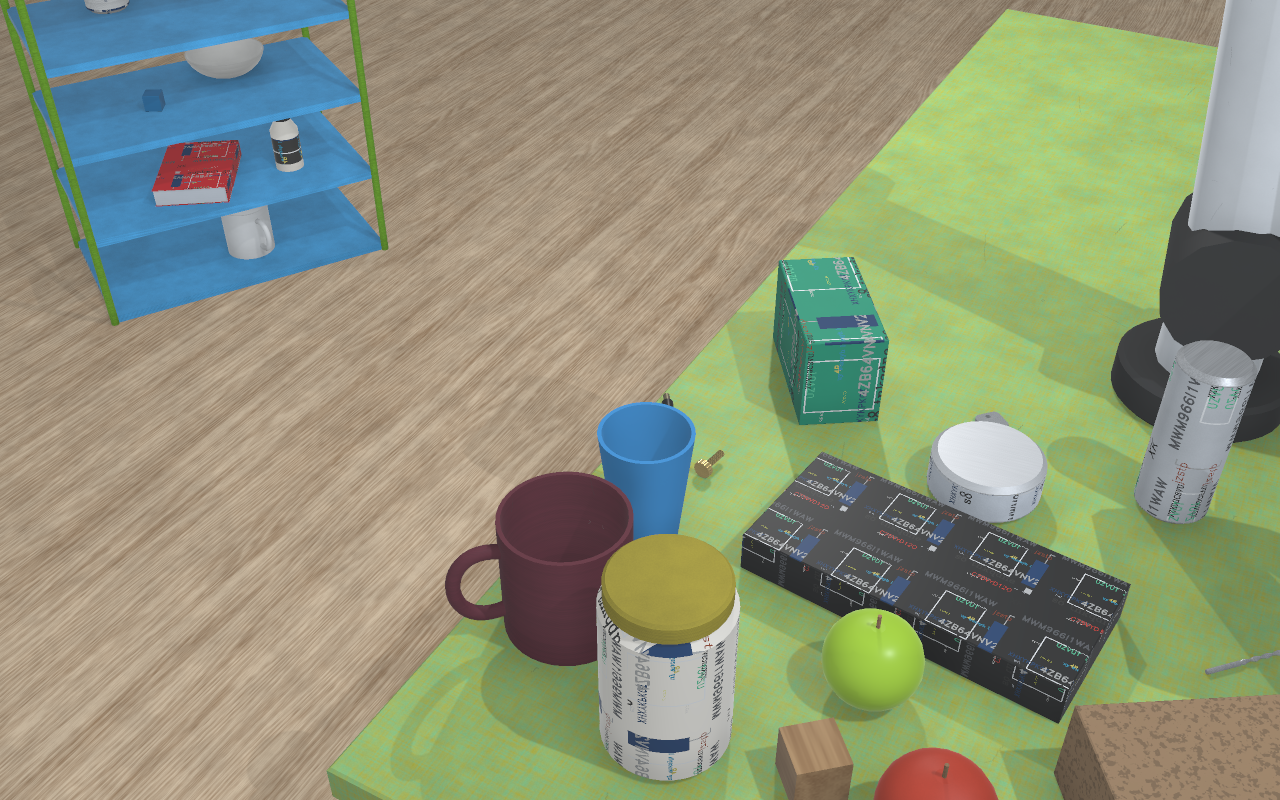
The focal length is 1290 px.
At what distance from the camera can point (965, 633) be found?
82.4 cm

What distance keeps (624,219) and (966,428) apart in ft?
5.573

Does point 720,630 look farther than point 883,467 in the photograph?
No

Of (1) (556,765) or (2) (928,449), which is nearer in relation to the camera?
(1) (556,765)

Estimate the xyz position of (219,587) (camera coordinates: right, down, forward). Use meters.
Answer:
(-0.587, 0.262, 1.798)

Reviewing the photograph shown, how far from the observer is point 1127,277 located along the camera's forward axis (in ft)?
4.014

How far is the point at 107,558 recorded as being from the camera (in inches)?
72.58

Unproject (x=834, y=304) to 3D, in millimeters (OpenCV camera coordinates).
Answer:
(157, -77, 1039)

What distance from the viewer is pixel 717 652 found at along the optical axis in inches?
28.08

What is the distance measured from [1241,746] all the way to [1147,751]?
53 mm

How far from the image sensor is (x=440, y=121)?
2.975 meters

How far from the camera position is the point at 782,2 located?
3.573 meters

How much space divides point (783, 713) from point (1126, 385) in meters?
0.442

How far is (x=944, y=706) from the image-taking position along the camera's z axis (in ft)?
2.686

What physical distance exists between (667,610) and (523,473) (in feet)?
4.280

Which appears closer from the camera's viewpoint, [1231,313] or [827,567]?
[827,567]

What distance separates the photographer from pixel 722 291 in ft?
7.882
